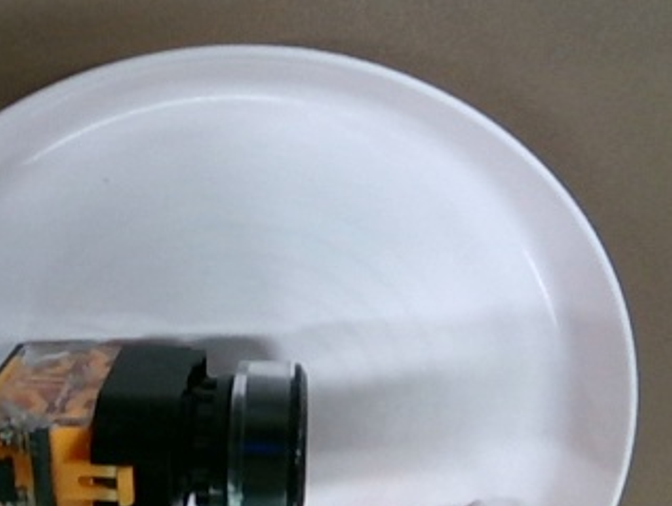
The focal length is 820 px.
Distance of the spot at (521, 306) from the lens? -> 198 millimeters
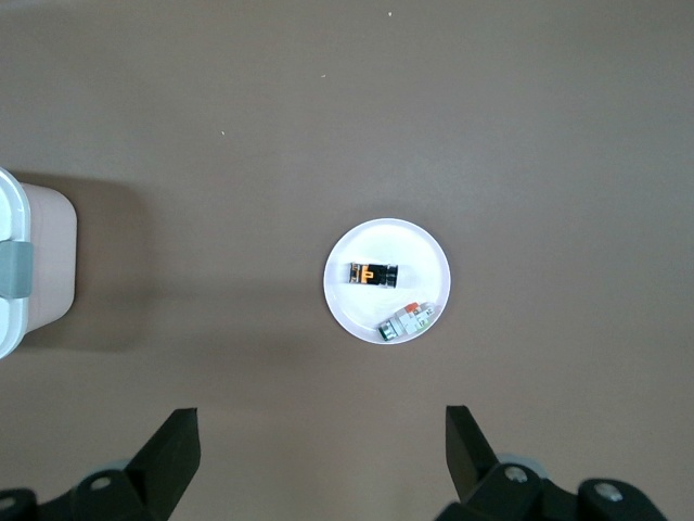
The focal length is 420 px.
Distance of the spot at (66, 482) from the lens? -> 656 millimeters
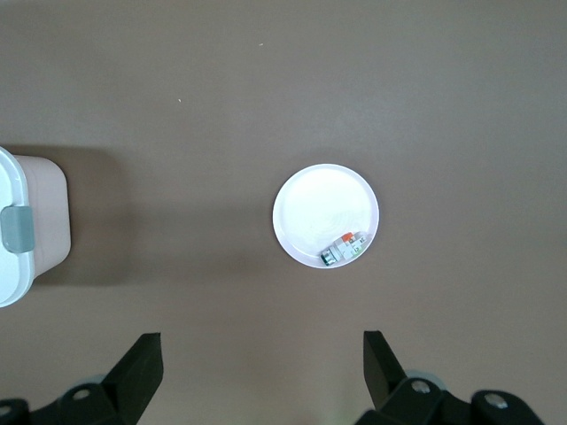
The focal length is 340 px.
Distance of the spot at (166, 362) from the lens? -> 666 millimeters
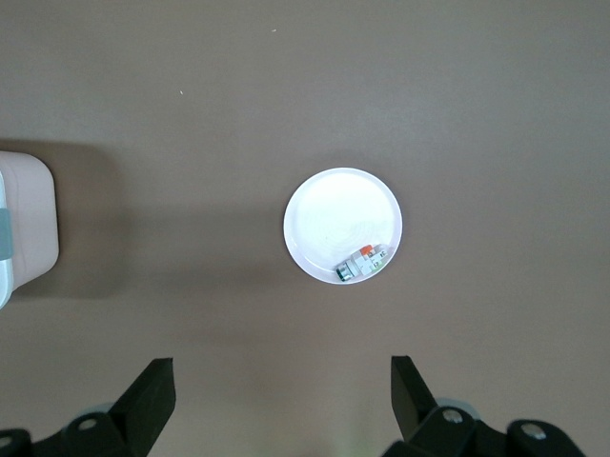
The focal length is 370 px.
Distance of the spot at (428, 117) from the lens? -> 558 millimeters
